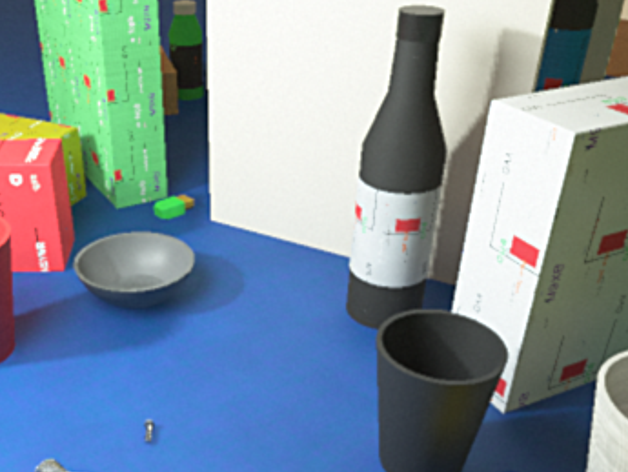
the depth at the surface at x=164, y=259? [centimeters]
~64.6 cm
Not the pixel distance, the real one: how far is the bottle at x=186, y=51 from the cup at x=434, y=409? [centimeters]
~76.9 cm
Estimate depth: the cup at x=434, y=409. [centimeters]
~41.0 cm
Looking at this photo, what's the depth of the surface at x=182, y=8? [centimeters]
~103.6 cm
